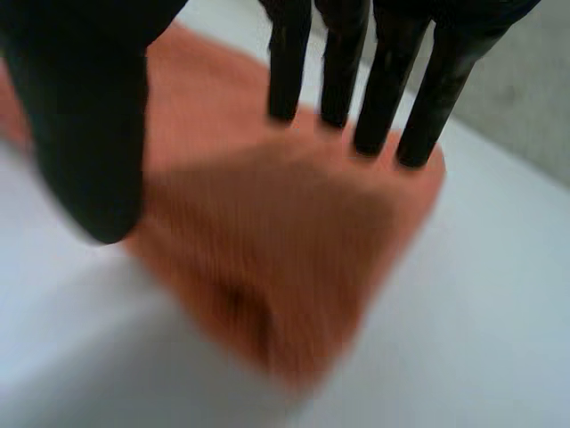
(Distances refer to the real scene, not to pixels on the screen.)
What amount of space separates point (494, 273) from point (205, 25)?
45.9cm

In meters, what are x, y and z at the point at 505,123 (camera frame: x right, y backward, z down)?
(0.361, -0.561, -0.141)

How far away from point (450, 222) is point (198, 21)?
1.355 feet

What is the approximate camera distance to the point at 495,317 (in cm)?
26.7

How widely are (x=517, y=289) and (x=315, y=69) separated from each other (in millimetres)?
405

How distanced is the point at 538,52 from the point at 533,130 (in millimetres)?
114

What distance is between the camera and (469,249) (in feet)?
1.026

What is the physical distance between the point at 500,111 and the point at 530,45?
0.098 metres

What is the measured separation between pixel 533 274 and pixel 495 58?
387 millimetres

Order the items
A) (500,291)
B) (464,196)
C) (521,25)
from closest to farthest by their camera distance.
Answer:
(500,291)
(464,196)
(521,25)

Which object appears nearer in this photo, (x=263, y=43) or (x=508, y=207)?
(x=508, y=207)

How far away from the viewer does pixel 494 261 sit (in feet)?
1.025

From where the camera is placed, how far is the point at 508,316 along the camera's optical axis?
272mm

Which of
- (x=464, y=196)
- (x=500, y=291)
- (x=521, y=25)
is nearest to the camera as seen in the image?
(x=500, y=291)

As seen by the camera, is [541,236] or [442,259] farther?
[541,236]

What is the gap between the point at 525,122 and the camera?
1.789ft

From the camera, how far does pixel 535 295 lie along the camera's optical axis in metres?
0.300

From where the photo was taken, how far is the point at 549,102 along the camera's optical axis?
20.55 inches

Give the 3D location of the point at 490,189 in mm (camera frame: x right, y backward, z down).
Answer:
(254, -425, -26)

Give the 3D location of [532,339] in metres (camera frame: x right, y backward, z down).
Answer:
(0.191, -0.264, 0.098)

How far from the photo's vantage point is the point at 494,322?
0.263 meters

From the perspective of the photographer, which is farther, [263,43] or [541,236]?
[263,43]

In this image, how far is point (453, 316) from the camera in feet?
0.831
